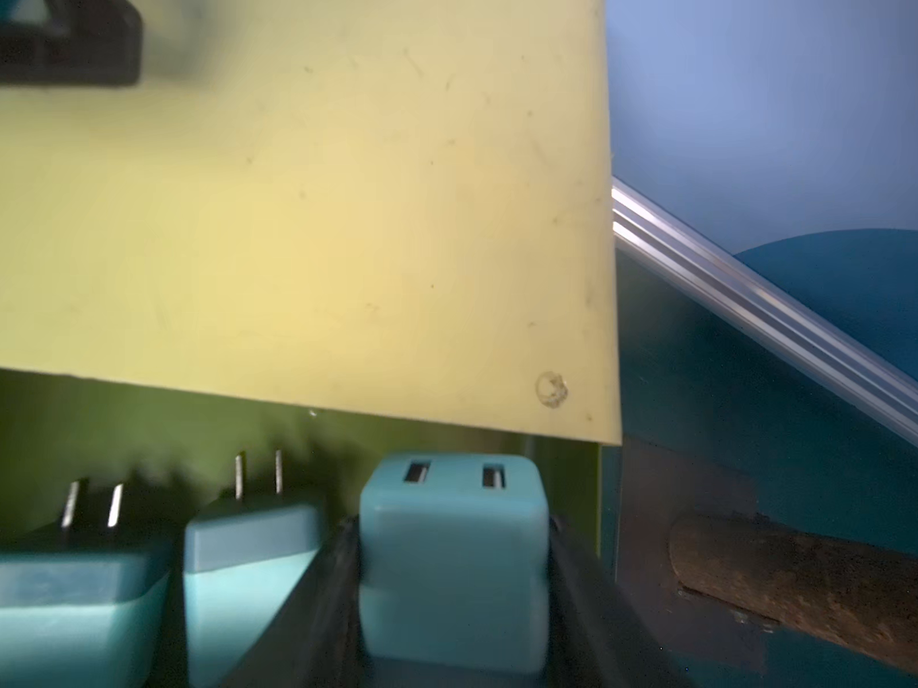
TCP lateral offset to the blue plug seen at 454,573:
right: 4 millimeters
